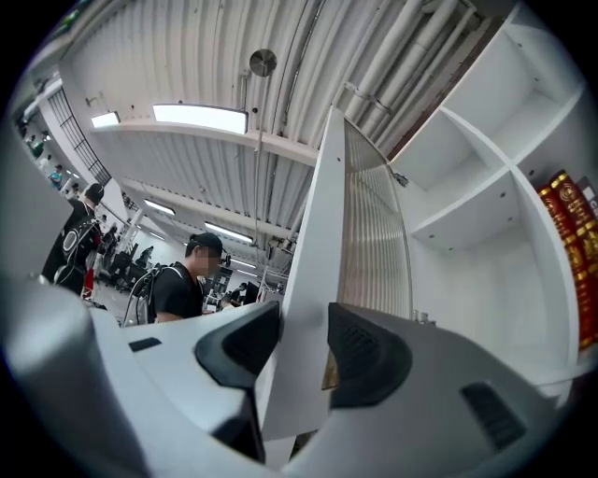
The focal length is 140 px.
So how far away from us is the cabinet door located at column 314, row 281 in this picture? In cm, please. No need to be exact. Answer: 11cm.
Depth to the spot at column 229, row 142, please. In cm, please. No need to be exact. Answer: 153cm.
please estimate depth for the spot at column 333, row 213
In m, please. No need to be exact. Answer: 0.14m.
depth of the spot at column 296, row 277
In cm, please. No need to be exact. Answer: 11cm.
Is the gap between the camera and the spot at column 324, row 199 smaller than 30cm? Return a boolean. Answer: True
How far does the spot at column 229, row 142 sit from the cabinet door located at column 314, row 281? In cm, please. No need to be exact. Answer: 213cm.
